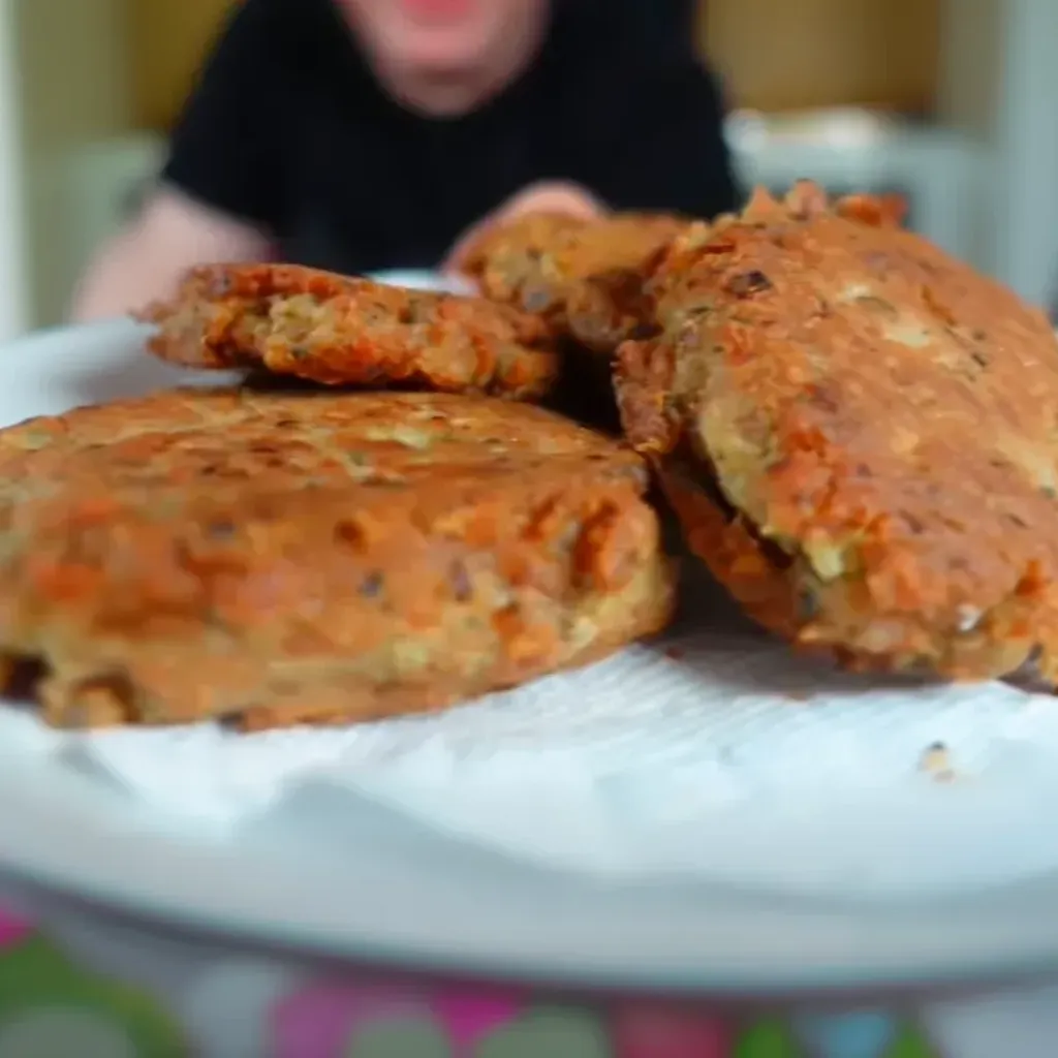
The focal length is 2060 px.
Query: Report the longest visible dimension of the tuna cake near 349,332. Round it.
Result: Roughly 8 cm.
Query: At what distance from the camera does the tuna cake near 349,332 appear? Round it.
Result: Roughly 37 cm.
